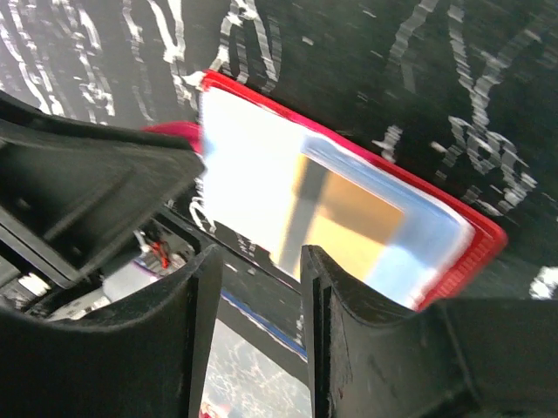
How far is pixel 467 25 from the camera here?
10.5 centimetres

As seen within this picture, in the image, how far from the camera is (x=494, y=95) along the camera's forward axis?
0.360 feet

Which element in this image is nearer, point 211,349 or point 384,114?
point 384,114

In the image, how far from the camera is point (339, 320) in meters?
0.077

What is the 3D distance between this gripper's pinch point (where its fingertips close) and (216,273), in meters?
0.022

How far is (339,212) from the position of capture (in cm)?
16.3

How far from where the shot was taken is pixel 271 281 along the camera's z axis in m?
0.264

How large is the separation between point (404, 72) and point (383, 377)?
10.7 centimetres

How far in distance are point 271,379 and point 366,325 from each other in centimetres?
35.1

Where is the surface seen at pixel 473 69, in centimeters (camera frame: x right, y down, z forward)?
(6.3, -4.6, 11.0)

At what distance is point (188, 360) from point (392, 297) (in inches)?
4.36

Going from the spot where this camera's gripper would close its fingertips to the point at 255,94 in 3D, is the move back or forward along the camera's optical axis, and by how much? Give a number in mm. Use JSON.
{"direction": "forward", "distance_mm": 21}

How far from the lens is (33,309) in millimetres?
263

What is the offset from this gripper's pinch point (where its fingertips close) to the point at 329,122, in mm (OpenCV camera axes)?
(30, -57, 5)

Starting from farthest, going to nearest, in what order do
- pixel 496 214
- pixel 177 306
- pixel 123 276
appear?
pixel 123 276 > pixel 496 214 > pixel 177 306

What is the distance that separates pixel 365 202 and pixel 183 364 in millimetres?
99

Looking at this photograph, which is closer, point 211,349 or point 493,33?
point 493,33

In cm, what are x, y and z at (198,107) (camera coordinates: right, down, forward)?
(-4.9, -6.4, 20.8)

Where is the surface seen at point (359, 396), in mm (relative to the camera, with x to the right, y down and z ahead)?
(16, 37, 67)

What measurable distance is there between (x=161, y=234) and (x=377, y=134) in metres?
0.257

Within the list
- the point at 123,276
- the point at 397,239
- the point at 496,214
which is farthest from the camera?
the point at 123,276

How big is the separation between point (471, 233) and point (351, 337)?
90 mm

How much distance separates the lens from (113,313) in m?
0.073

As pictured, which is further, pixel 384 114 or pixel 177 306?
pixel 384 114

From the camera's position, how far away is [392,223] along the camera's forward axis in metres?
0.147

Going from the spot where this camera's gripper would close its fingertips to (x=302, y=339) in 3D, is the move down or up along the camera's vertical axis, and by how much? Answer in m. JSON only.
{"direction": "down", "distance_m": 0.088}

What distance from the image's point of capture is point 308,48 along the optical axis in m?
0.143
